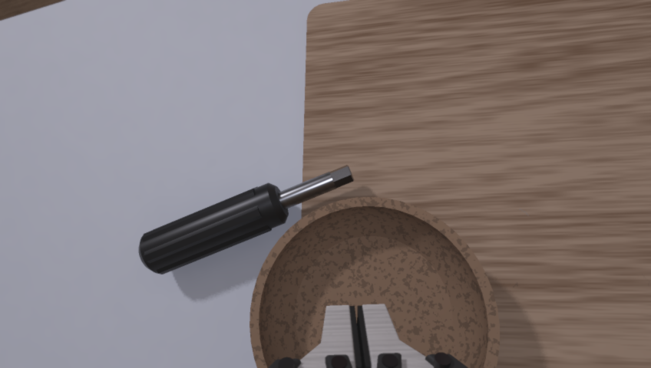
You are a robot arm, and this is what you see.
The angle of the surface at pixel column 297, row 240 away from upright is 15°.
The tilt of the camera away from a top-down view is 19°.
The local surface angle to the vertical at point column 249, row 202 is 82°.
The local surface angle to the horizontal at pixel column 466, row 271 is 74°.
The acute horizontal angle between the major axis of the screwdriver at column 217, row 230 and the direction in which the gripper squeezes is 18°.
